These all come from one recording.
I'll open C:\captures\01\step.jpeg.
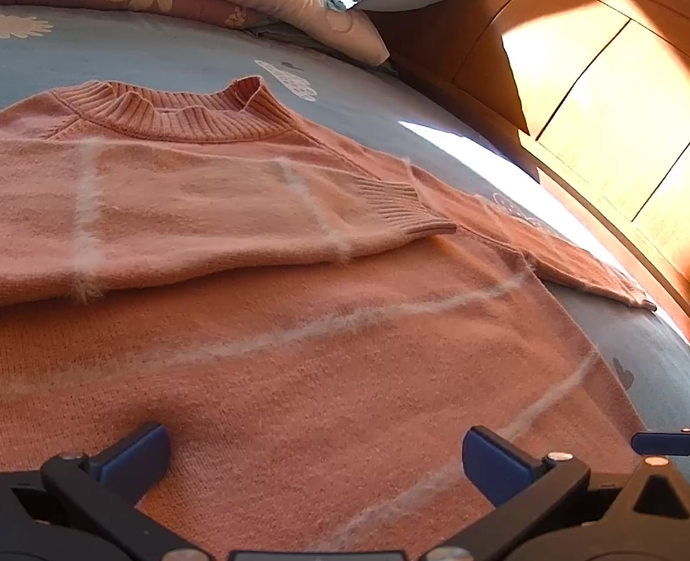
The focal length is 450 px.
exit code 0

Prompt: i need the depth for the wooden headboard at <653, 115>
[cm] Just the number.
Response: 68.0

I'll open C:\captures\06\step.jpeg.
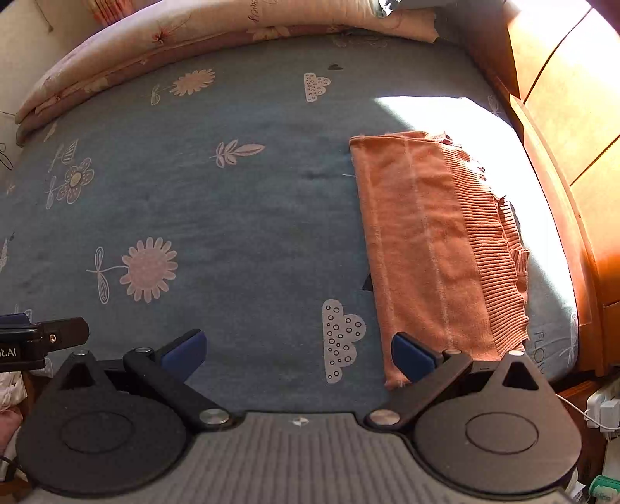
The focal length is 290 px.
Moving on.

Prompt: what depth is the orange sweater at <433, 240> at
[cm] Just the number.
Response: 45.1

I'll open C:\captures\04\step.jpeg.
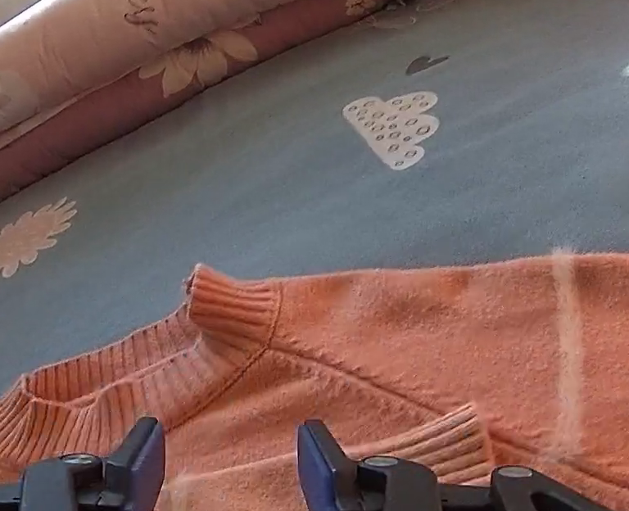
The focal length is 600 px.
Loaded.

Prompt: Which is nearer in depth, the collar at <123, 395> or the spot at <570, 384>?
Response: spot at <570, 384>

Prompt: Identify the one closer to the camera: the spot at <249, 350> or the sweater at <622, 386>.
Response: sweater at <622, 386>

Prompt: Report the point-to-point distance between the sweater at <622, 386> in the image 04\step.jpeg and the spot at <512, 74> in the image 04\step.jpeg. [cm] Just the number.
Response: 30.5

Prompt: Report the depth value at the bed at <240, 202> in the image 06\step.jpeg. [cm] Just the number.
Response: 54.7

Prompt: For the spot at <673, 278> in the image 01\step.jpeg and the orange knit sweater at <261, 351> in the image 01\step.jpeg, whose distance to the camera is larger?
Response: spot at <673, 278> in the image 01\step.jpeg

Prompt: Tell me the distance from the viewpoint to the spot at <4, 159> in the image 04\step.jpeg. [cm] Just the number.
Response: 71.2

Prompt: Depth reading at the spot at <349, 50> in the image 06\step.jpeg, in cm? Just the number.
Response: 69.8

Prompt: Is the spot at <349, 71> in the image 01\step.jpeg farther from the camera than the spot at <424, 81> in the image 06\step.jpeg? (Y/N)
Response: Y

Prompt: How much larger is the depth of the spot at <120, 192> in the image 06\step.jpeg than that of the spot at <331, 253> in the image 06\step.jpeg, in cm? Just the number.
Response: 10.6

